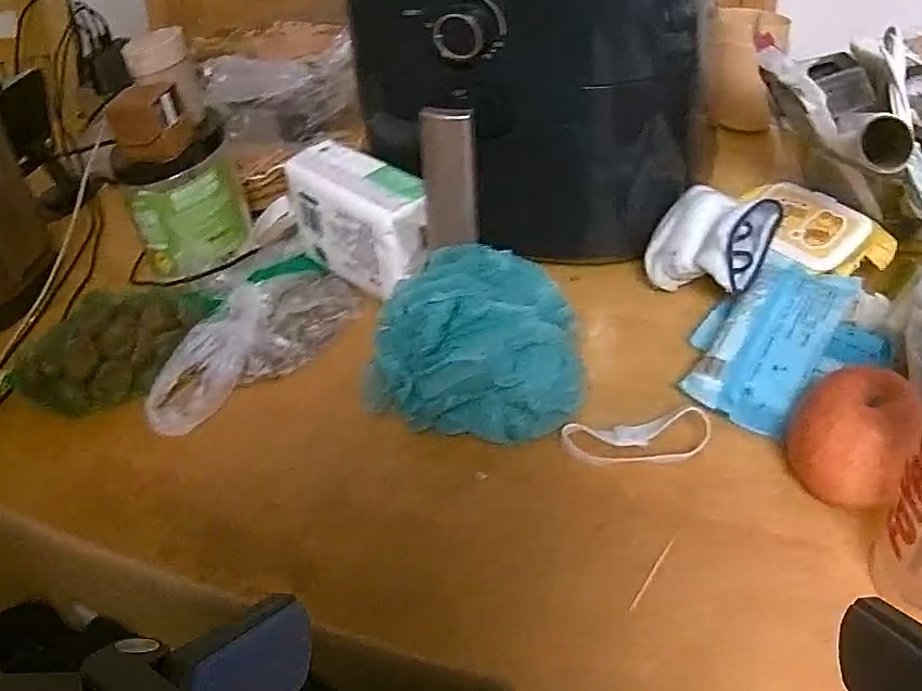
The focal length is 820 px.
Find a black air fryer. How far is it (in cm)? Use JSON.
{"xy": [536, 66], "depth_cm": 47.2}
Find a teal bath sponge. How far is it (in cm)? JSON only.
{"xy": [476, 348], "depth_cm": 42.7}
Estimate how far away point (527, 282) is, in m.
0.463
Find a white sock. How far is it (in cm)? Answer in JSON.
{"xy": [699, 240], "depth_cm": 53.0}
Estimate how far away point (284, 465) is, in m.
0.482
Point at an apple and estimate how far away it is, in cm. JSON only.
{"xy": [850, 440], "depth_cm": 41.1}
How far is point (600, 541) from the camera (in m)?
0.437
